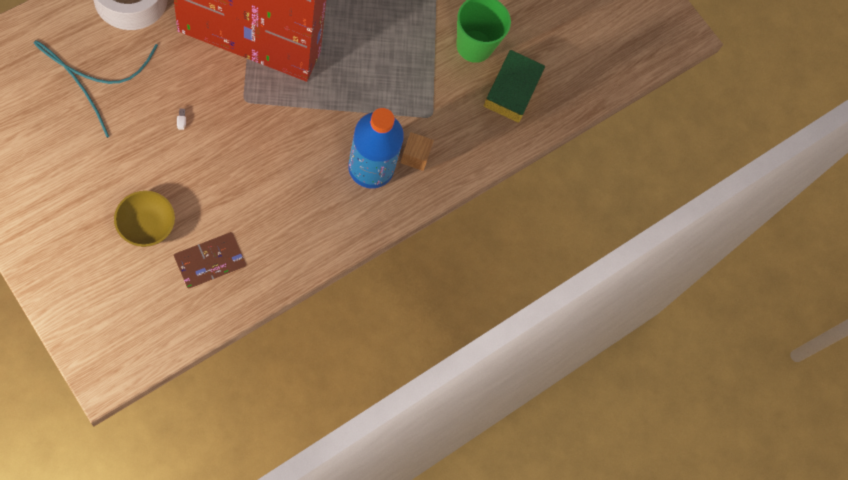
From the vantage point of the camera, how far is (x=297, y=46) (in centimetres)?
163.4

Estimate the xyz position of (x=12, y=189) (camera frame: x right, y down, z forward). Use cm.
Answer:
(-56.1, -6.9, 161.0)

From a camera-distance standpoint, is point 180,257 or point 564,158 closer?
point 180,257

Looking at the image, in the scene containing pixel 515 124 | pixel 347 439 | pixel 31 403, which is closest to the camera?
pixel 347 439

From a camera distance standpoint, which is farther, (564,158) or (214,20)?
(564,158)

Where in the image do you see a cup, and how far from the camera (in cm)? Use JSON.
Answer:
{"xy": [481, 27], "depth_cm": 177.6}

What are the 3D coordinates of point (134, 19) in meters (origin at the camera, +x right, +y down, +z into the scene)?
(-0.413, -0.315, 1.687)

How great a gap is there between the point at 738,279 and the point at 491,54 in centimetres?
108.4

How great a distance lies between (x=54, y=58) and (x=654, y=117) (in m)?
1.481

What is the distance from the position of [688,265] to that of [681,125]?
1.002m

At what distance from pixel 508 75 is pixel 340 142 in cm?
26.7

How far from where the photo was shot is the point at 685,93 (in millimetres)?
2749

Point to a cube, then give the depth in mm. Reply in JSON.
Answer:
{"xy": [416, 151], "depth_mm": 1672}

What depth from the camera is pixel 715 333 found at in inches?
100.82

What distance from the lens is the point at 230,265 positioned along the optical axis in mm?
1616

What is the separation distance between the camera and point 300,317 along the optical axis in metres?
2.448

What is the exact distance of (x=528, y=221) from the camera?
258.9 centimetres

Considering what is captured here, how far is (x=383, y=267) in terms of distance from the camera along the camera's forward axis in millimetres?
2509

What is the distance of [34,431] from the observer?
7.549 feet
